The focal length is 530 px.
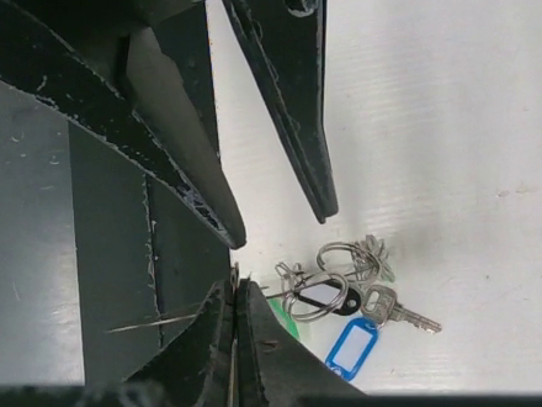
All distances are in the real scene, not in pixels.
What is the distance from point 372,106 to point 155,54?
0.785 ft

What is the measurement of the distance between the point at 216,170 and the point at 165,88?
0.034m

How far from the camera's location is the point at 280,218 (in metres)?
0.384

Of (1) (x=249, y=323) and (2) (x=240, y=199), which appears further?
(2) (x=240, y=199)

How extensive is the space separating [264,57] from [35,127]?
37.7cm

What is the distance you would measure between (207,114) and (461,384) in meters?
0.260

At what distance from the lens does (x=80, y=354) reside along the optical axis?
41.0cm

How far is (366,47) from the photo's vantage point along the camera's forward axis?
385 mm

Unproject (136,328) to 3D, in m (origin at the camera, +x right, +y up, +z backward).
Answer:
(-0.104, -0.097, -0.401)

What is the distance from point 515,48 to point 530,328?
0.182 meters

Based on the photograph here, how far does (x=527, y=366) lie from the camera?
0.338 metres

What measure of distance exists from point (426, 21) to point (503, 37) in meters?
0.051

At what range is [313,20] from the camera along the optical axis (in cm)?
11.6

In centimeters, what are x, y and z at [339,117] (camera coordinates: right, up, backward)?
(4.8, 6.0, -38.3)

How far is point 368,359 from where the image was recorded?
0.359 meters

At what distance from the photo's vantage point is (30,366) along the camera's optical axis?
0.418 m

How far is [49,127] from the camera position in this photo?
43.9 centimetres

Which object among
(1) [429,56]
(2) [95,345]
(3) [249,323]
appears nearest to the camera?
(3) [249,323]

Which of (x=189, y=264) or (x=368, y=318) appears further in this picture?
(x=189, y=264)

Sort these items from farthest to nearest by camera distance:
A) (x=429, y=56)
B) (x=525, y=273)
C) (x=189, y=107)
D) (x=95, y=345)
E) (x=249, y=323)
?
(x=95, y=345) > (x=429, y=56) > (x=525, y=273) > (x=189, y=107) > (x=249, y=323)

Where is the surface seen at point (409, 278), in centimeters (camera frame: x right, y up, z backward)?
(9.2, -5.0, -36.0)

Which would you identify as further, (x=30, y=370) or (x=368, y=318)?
(x=30, y=370)

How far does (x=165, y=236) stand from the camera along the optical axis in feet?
1.331
